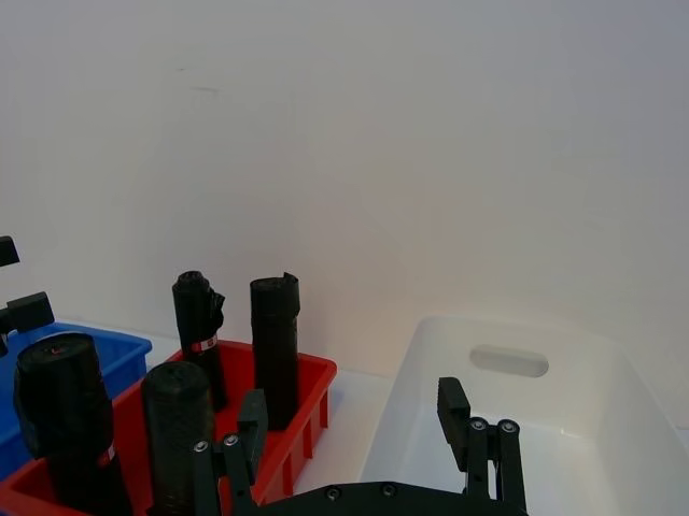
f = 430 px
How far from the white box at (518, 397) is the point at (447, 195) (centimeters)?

Around 23.8 cm, point to point.

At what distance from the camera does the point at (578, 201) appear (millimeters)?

The point at (578, 201) sits about 425 mm away.

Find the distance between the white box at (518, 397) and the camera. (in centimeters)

Depth: 46.7 cm.

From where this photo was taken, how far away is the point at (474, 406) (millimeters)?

It's 483 mm away.

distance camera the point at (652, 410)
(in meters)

Looks like 0.336 m.

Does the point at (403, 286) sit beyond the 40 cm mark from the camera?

yep

